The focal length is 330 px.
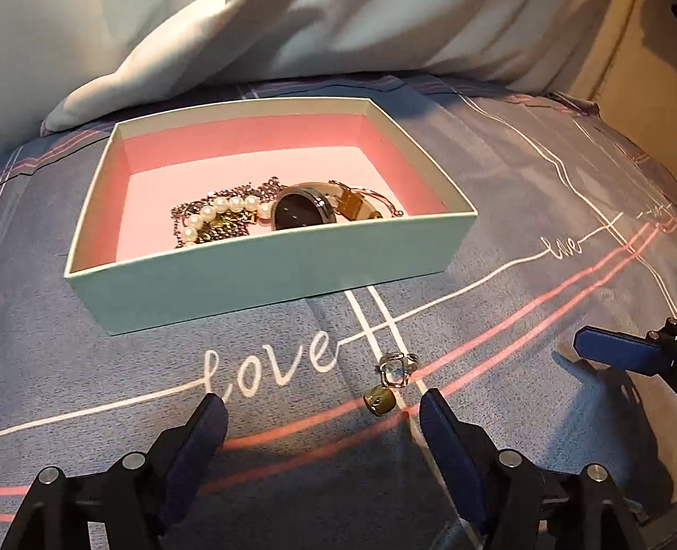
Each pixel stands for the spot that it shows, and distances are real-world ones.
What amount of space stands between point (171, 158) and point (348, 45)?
8.39 inches

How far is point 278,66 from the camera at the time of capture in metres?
0.311

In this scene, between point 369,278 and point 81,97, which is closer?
point 369,278

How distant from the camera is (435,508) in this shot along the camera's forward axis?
0.104 meters

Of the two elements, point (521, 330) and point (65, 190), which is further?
point (65, 190)

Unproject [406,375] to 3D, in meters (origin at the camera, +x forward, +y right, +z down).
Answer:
(0.147, 0.033, 0.047)

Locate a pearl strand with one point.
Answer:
[236,204]

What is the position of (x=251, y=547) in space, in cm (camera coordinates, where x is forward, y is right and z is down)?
(8.4, -3.1, 9.7)

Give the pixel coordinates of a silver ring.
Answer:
(396, 369)

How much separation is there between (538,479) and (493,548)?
2.6 cm

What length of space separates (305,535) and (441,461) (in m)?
0.058

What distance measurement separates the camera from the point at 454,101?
386 millimetres

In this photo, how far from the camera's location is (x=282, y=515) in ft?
0.314

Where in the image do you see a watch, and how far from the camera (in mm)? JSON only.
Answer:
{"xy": [305, 211], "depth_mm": 163}

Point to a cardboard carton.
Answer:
(665, 110)

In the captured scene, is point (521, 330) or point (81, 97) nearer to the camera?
point (521, 330)

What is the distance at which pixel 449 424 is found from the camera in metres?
0.088

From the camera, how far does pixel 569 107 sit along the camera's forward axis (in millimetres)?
565

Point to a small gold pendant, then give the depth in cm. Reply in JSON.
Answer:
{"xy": [379, 402], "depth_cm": 13.6}

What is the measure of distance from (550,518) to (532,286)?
0.160m

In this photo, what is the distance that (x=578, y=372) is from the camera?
15.0 centimetres

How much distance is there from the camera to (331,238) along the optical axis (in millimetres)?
138

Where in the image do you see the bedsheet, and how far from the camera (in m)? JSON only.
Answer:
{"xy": [563, 195], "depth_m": 0.277}
